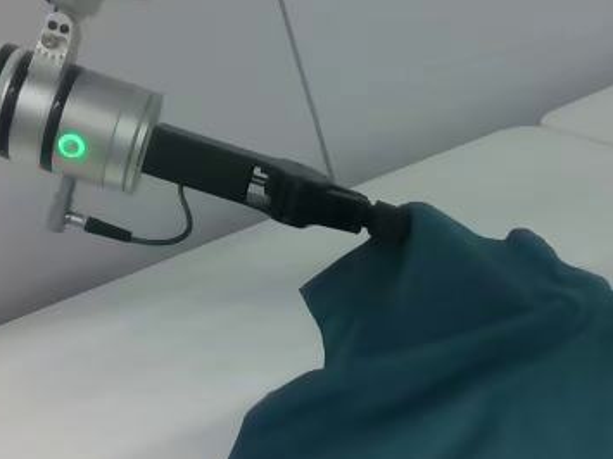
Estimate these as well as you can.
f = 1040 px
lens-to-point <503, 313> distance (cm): 54.8
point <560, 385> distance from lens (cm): 48.1
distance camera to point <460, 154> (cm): 87.8
